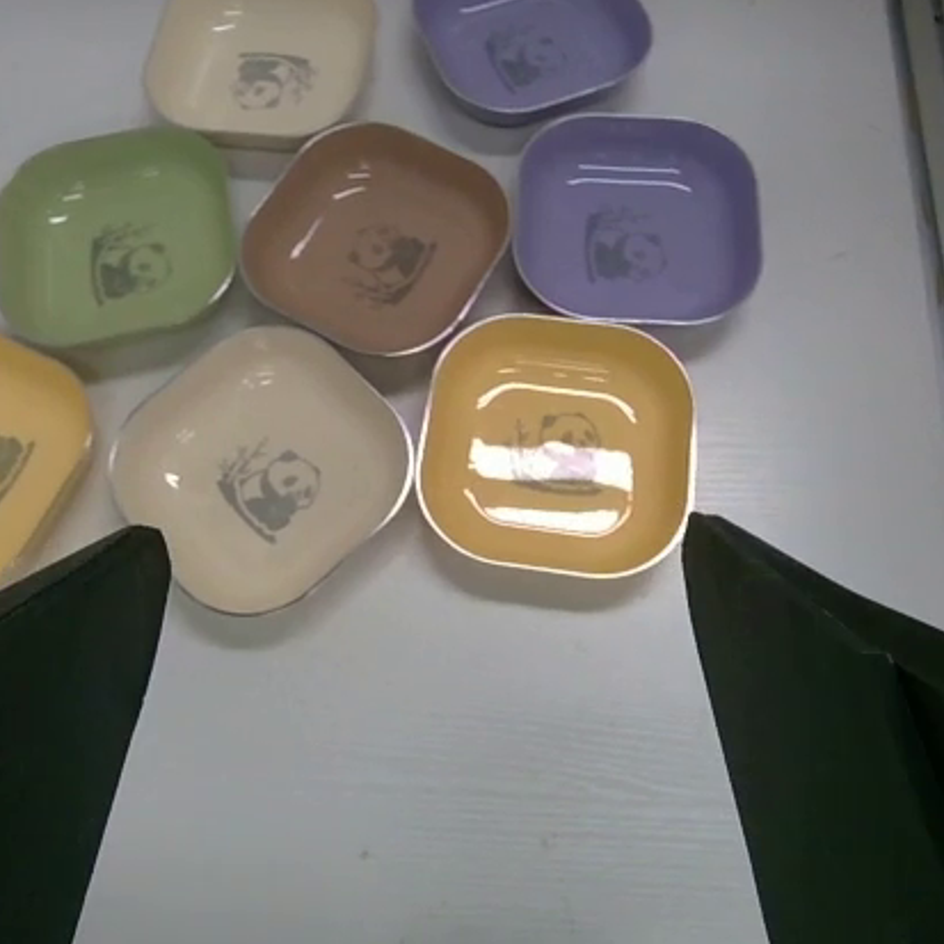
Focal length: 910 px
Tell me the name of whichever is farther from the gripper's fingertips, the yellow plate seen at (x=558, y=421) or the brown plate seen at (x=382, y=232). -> the brown plate
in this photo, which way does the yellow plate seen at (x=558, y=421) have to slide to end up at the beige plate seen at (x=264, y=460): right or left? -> left
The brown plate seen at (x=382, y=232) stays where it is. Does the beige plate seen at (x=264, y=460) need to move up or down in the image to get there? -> up
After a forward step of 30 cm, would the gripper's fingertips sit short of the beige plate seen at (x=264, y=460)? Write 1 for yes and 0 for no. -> 0
